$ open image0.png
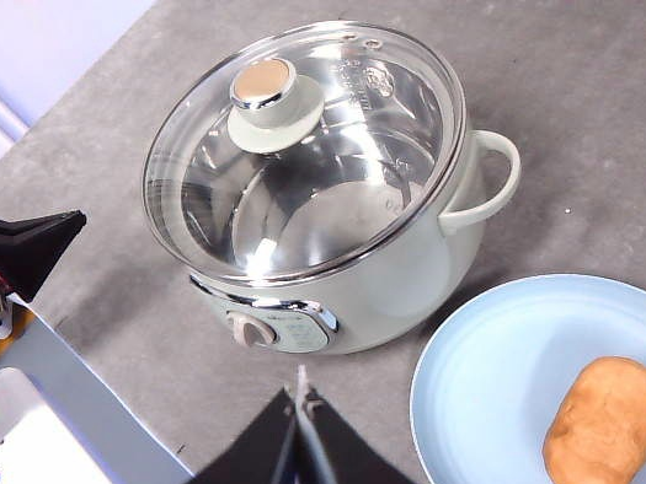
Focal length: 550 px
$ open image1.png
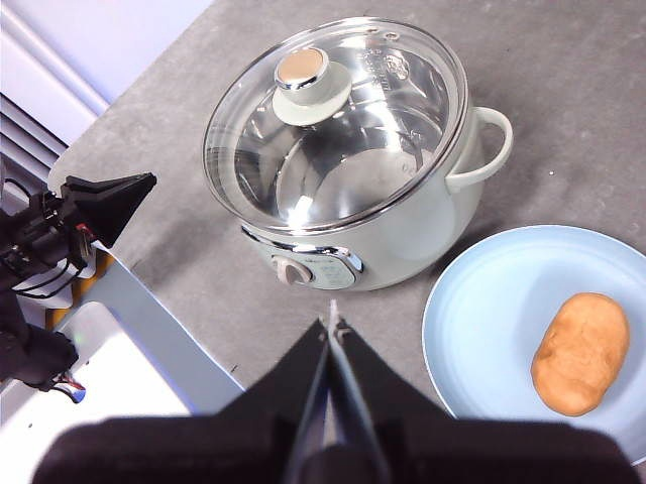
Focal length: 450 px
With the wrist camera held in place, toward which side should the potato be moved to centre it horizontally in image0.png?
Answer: left
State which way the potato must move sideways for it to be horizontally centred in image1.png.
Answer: left
